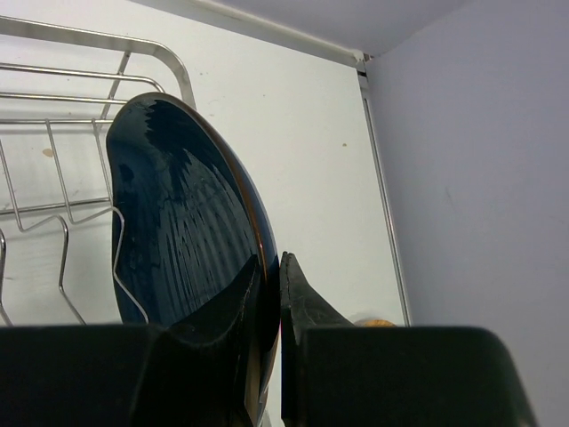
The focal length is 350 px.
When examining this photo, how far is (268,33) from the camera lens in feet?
1.506

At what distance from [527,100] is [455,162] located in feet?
0.388

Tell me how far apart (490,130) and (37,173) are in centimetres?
53.7

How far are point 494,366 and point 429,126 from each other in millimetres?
585

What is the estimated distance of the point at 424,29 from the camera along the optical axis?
0.551 meters

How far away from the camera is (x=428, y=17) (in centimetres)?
52.9

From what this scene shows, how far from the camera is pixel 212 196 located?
0.532 ft

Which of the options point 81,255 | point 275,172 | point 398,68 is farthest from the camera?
point 398,68

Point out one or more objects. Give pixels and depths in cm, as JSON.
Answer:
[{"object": "dark-blue leaf-shaped plate", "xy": [179, 214], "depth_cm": 18.1}]

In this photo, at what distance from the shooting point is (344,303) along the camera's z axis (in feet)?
1.488

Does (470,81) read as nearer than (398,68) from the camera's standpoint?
Yes

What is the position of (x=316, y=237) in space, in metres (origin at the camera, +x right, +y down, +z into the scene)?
(0.037, 0.026, 0.441)

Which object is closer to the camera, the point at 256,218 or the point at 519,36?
the point at 256,218

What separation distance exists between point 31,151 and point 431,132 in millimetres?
521

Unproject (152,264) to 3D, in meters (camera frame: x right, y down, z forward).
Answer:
(-0.077, 0.028, 0.201)

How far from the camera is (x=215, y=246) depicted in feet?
0.545

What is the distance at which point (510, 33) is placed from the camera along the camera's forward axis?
466mm

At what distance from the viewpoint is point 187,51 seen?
0.368 metres
